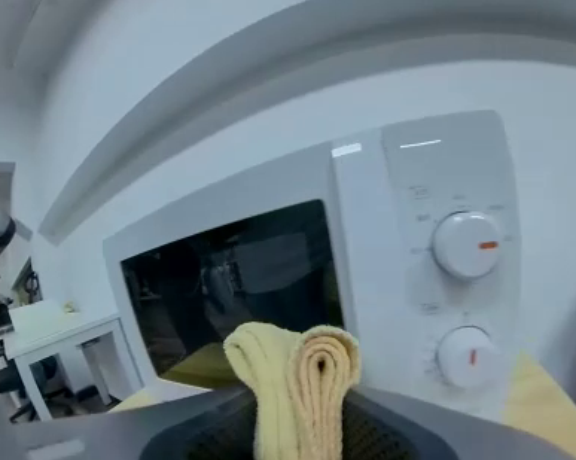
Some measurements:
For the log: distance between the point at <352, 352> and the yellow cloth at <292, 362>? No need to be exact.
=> Estimated: 3 cm.
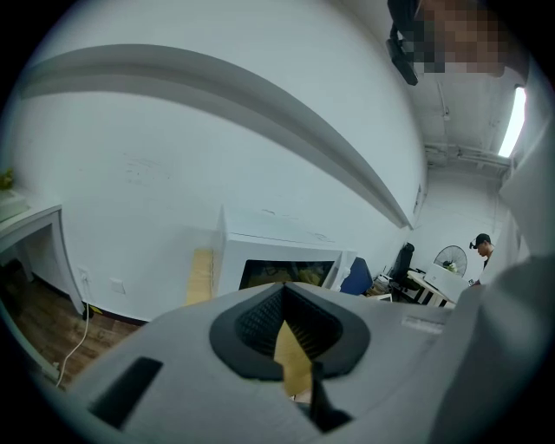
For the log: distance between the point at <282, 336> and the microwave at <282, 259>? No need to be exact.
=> Estimated: 23 cm.
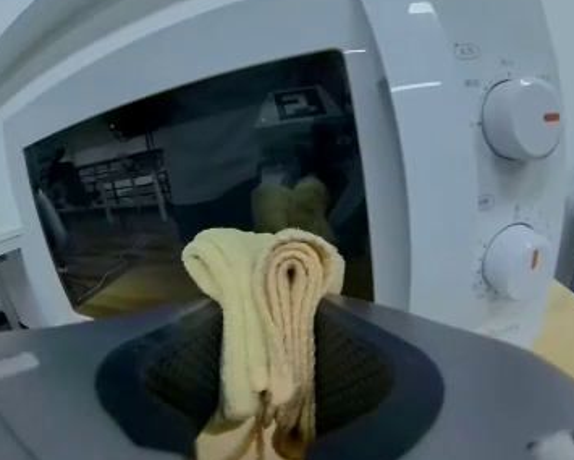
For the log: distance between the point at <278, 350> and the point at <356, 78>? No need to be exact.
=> Estimated: 12 cm.
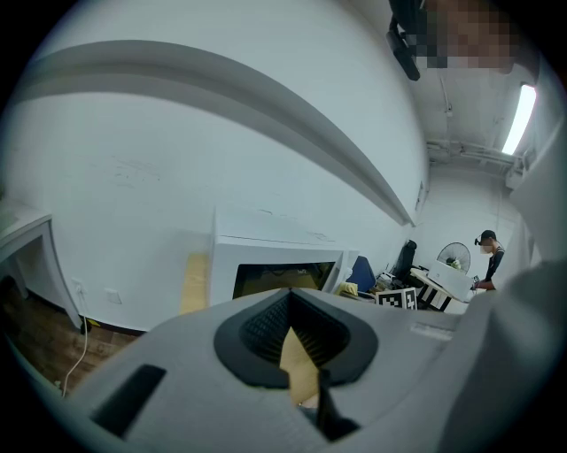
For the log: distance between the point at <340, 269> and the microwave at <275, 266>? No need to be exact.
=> Estimated: 21 cm.
